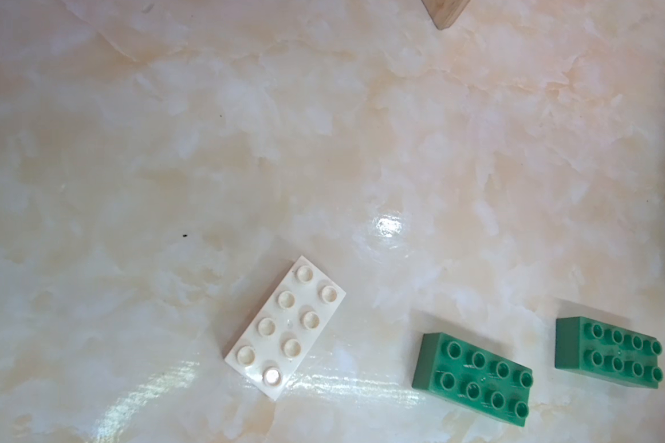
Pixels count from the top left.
Reading this image like a line of Arabic text, which would you reach first, the dark green two-by-four brick near [461, 372] or the white two-by-four brick near [286, 327]?
the dark green two-by-four brick
Turning the picture a quarter turn counterclockwise, is the dark green two-by-four brick near [461, 372] then below or above the white two-by-four brick near [286, 327]?
above
